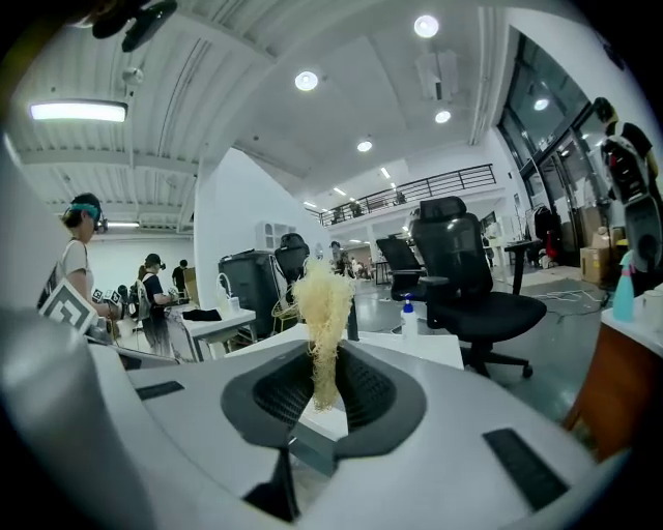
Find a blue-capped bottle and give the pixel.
(412, 315)
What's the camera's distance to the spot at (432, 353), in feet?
~1.1 feet
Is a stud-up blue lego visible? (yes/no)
No
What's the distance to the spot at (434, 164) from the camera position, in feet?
~14.7 feet
